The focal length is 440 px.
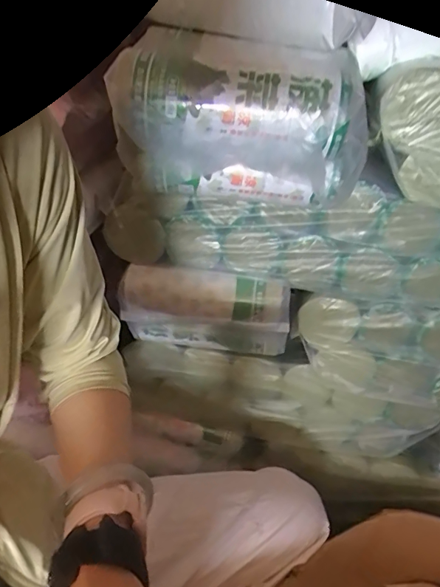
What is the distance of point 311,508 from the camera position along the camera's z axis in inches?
23.75

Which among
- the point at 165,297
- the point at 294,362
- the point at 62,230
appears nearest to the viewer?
the point at 62,230

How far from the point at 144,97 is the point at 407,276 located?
400 mm

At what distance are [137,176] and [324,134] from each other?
0.708 ft

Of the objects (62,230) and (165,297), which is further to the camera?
(165,297)

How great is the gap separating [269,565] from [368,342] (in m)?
0.326

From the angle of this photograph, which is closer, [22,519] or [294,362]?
[22,519]

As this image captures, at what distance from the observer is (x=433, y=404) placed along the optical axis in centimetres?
64.1

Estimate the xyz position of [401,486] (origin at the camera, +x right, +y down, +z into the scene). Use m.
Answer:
(0.308, 0.329, 0.741)

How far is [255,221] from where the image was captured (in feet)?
1.935

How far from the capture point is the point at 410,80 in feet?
1.501

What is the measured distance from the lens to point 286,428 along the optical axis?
741 mm

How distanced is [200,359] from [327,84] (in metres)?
0.448

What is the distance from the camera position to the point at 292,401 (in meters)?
0.712

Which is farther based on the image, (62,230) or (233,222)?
(233,222)

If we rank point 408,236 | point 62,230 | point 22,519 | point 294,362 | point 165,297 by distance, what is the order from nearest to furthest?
point 62,230, point 22,519, point 408,236, point 165,297, point 294,362

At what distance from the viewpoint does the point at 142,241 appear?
0.642m

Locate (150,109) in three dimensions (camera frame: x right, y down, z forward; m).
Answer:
(-0.068, -0.182, 0.432)

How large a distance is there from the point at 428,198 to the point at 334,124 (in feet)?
0.594

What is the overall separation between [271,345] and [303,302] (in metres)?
0.093

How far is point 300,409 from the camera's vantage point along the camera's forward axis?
2.362ft

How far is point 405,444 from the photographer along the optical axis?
72.3cm

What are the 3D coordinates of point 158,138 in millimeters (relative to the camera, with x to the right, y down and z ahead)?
(-65, -162, 457)
